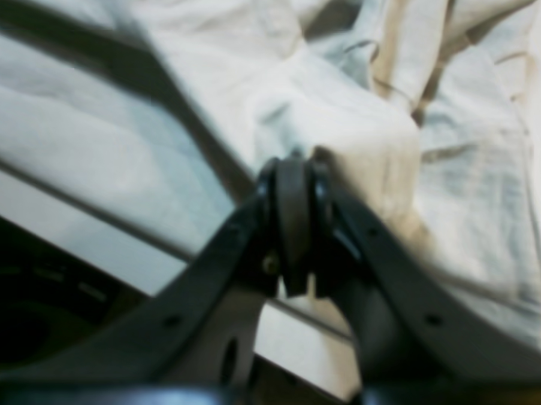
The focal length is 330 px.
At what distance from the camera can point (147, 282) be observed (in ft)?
0.616

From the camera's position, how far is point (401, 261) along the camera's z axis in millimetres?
71

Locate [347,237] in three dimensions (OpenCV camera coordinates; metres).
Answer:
(0.020, 0.009, 0.084)

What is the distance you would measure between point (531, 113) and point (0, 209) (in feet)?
1.069

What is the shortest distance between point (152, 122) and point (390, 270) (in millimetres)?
187

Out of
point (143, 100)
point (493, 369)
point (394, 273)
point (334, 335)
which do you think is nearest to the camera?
point (493, 369)

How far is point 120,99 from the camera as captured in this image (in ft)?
0.723

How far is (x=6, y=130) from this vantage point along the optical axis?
0.228 meters

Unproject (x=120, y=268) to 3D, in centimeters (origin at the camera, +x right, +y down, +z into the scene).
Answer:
(-8.3, 3.7, 19.4)

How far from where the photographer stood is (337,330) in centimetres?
16.6

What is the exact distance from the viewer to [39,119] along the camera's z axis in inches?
8.91

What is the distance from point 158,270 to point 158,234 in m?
0.021

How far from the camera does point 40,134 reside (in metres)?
0.223

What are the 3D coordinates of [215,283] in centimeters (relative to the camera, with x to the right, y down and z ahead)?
(-1.1, 1.7, 6.9)

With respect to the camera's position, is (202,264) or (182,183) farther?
(182,183)

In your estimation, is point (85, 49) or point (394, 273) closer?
point (394, 273)

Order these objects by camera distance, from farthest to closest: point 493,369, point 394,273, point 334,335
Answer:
1. point 334,335
2. point 394,273
3. point 493,369

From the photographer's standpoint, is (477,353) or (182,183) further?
(182,183)

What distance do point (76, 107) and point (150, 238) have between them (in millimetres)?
102

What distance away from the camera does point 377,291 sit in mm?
65

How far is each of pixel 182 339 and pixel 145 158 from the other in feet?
0.564

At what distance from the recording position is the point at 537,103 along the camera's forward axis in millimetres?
183

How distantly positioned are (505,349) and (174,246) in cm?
17.0
